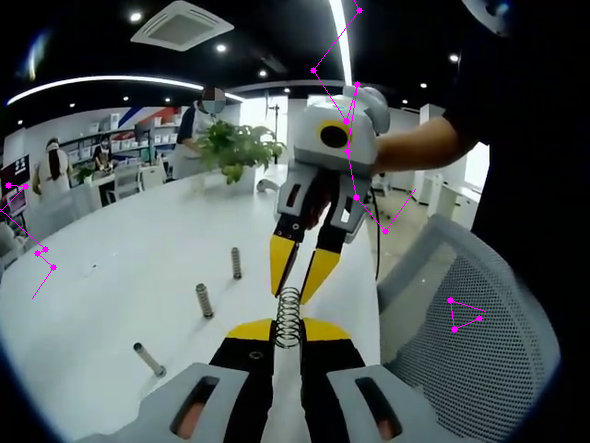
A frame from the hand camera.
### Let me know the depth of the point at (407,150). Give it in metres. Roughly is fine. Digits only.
0.25

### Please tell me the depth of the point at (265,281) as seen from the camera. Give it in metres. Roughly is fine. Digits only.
0.32

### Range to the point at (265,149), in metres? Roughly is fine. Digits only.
0.79

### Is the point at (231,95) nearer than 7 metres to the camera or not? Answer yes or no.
yes

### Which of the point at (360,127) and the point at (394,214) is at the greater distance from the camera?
point at (394,214)

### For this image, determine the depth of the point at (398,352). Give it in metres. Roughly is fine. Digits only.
0.21

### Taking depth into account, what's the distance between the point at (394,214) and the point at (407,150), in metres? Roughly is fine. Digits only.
3.75

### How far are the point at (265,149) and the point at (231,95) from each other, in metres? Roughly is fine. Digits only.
5.46

